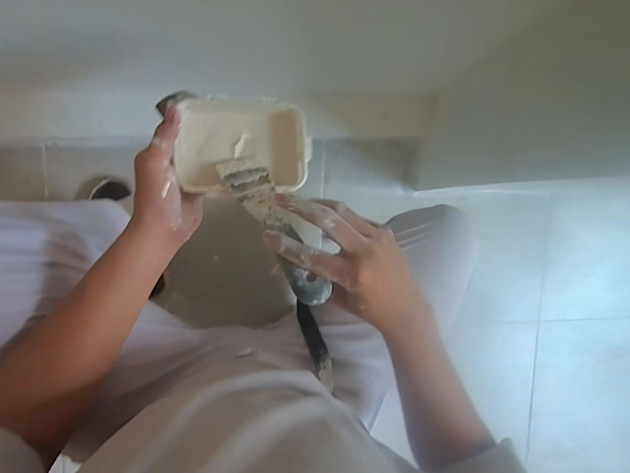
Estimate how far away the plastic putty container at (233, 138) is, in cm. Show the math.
Edges: (174, 146), (311, 146)
Actual span parallel to the image plane ~ 15.2 cm
Apparent span = 311 - 174 = 137 px
Focal length ~ 360 px
Distance = focal length * actual span / apparent span = 360 * 15.2 / 137 = 39.9 cm
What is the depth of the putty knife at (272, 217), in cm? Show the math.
Edges: (234, 159), (325, 301)
Actual span parallel to the image plane ~ 16.6 cm
Apparent span = sqrt((325 - 234)**2 + (301 - 159)**2) = 169 px
Distance = focal length * actual span / apparent span = 360 * 16.6 / 169 = 35.4 cm
